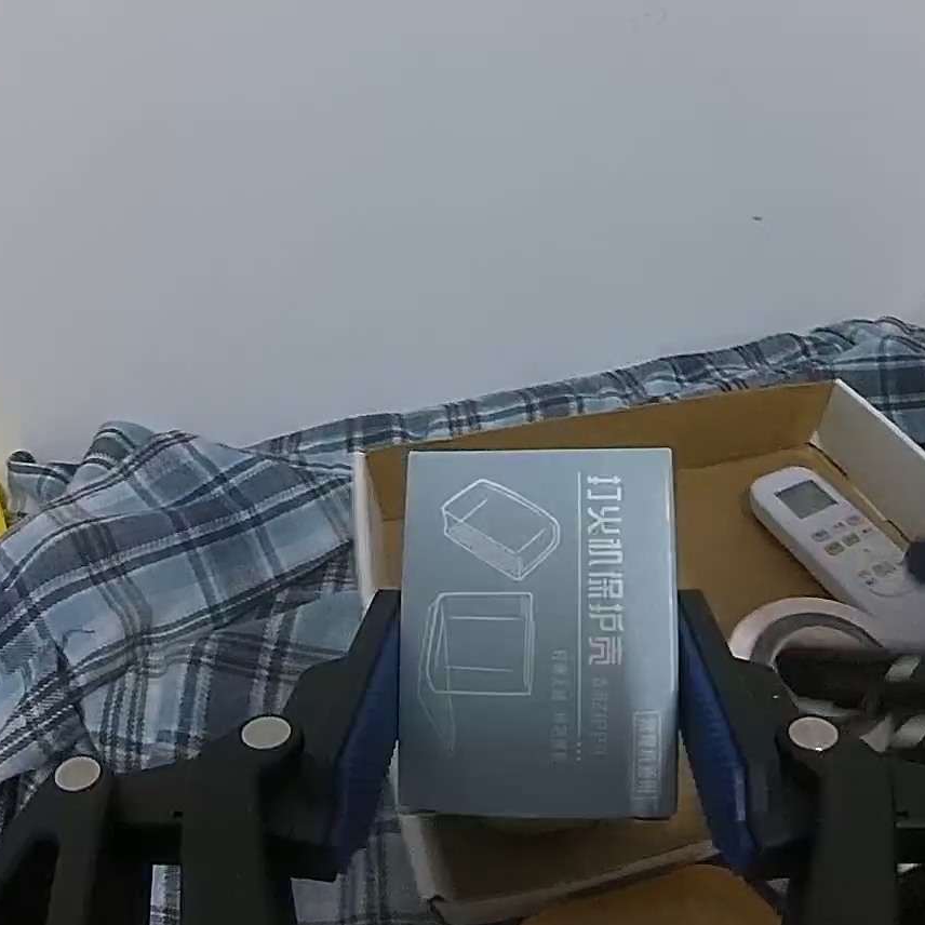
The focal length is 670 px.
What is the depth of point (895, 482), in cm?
28.1
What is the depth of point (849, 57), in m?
0.337
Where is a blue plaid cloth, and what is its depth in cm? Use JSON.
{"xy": [158, 600], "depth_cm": 22.4}
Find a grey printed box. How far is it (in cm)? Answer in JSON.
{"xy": [536, 561], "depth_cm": 10.4}
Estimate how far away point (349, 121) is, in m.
0.274
